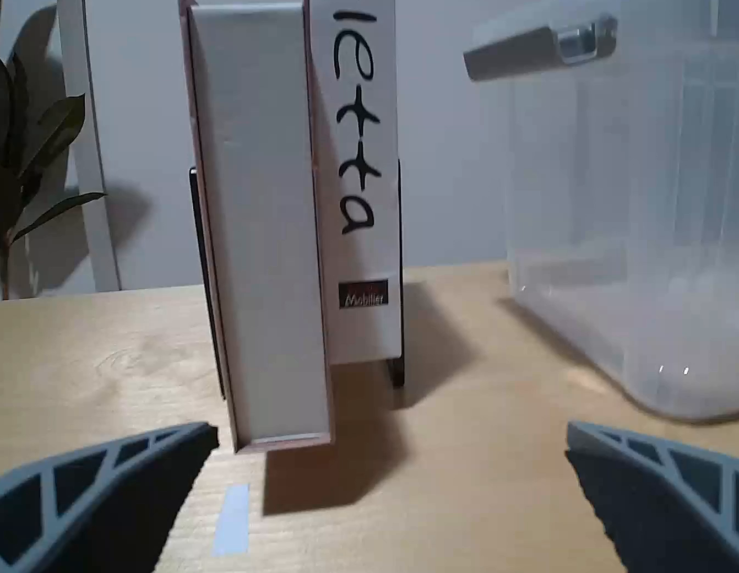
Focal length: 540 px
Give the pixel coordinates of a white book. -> [352, 81]
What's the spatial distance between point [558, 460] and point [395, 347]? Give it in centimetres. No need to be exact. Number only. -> 10
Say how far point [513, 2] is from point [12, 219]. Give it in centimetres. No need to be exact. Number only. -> 130
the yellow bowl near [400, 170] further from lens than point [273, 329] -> not in this picture
